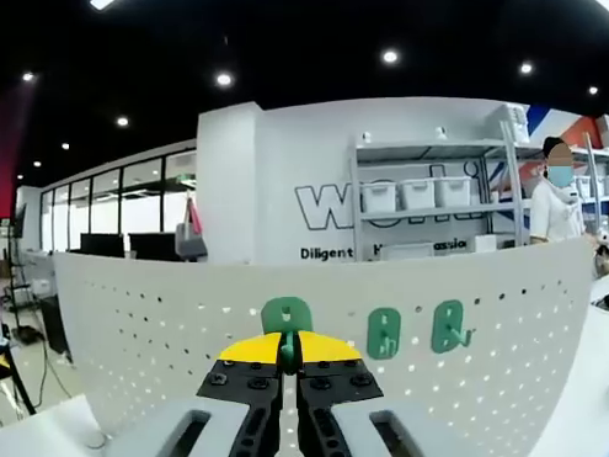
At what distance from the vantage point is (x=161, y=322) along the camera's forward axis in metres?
0.22

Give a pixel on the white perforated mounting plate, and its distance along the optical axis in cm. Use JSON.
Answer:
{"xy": [138, 327], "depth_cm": 22.9}

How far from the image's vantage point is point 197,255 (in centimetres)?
254.8

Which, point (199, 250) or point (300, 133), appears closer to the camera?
point (199, 250)

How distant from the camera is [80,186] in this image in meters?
4.03

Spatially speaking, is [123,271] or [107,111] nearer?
[123,271]

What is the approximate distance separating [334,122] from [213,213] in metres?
1.60

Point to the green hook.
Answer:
(286,315)

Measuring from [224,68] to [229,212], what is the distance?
5.520 feet

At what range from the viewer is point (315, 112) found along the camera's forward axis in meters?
2.67

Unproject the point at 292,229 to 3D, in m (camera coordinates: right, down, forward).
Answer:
(-0.126, 0.013, 2.689)

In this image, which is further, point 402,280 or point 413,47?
point 413,47

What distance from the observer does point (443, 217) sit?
2.40 meters

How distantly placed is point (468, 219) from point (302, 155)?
1.91 m

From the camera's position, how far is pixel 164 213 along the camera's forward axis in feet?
11.46

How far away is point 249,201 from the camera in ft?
8.17

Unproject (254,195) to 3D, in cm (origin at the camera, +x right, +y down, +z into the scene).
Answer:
(-49.0, -32.2, 248.7)

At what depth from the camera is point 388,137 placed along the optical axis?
253.1cm

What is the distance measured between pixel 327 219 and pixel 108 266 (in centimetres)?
243.1
